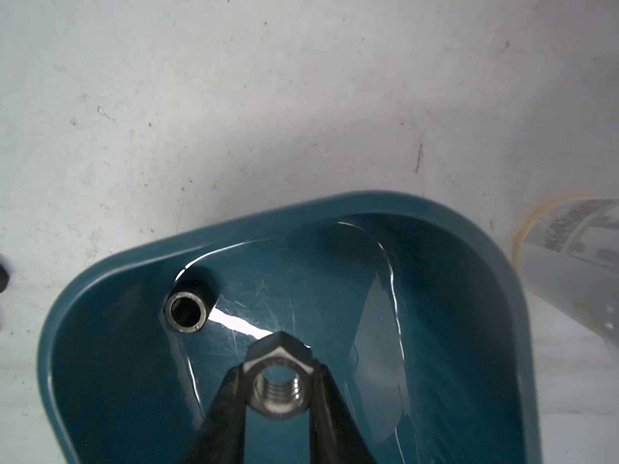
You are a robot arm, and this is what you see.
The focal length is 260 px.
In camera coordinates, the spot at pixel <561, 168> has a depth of 6 in.
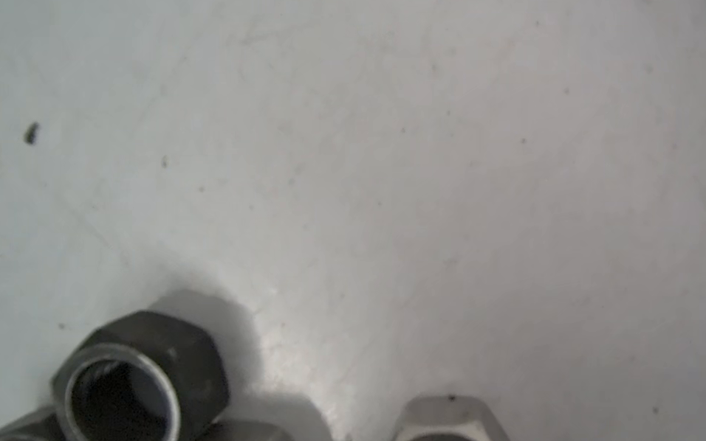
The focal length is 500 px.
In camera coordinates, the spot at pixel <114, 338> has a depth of 4 in.
